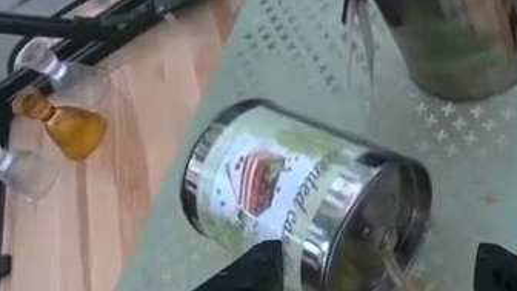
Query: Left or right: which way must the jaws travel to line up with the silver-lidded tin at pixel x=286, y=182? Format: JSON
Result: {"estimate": "left"}
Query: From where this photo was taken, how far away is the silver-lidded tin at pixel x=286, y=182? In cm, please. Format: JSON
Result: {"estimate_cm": 20.4}
